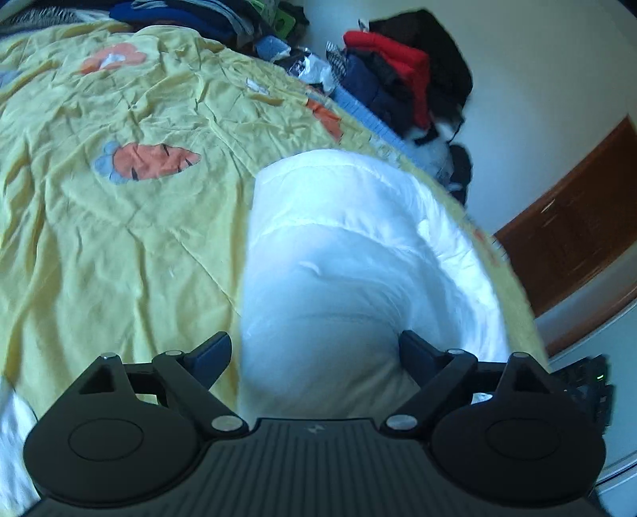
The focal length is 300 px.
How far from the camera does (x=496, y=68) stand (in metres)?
1.459

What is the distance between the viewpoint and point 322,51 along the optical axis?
1.957 m

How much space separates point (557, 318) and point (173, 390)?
284.0cm

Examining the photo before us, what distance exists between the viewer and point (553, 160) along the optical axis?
5.130 feet

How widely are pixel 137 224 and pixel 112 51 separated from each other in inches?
11.40

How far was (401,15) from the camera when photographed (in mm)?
1261

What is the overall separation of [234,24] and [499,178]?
2.083m

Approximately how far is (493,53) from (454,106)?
0.656 m

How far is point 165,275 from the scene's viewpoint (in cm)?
17.1

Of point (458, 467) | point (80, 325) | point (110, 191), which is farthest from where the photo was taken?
point (110, 191)

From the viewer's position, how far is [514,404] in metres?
0.057

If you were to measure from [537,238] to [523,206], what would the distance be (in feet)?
0.946

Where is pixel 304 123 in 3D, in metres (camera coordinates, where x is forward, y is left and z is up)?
(0.438, 0.019, 0.226)

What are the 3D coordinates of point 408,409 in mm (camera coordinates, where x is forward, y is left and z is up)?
(65, -23, -36)

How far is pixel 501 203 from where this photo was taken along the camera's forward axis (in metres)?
1.912

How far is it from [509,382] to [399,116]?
5.268 feet

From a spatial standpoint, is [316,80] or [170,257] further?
[316,80]

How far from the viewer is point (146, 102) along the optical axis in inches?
9.42

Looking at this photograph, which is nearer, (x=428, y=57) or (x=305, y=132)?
(x=305, y=132)

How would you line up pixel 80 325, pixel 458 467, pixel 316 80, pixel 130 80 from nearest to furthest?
pixel 458 467 → pixel 80 325 → pixel 130 80 → pixel 316 80

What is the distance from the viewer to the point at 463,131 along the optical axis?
5.902ft

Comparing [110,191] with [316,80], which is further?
[316,80]

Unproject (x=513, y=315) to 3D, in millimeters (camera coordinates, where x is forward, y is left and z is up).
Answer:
(614, -488, -125)
